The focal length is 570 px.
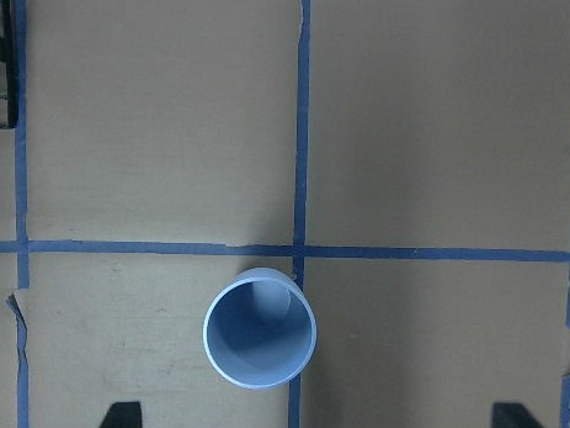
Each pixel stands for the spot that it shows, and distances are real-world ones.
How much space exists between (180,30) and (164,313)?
246 millimetres

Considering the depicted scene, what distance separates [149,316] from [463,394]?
288 mm

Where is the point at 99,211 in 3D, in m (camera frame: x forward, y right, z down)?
(0.494, -0.162, -0.002)

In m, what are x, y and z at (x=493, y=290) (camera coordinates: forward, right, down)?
(0.505, 0.182, 0.067)

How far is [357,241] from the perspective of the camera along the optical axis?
50.0 centimetres

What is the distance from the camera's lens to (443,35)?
485 millimetres

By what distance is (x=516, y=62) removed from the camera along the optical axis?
0.488 meters

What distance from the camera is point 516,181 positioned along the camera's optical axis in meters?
0.497

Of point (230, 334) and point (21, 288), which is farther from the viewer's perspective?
point (21, 288)

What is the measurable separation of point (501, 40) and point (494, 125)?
0.072m

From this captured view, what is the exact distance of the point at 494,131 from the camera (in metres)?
0.493

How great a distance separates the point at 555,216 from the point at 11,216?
1.555 ft

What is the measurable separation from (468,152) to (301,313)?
20.0cm

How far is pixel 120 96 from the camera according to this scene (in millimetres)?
485

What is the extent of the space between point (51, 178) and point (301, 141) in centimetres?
22.0

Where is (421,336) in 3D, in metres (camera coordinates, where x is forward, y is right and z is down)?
(0.508, 0.121, 0.108)

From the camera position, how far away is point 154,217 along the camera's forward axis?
0.495 m

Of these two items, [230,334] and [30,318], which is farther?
[30,318]

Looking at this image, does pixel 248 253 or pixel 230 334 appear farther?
pixel 248 253

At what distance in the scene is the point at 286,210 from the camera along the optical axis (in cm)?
49.7

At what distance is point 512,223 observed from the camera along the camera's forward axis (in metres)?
0.500
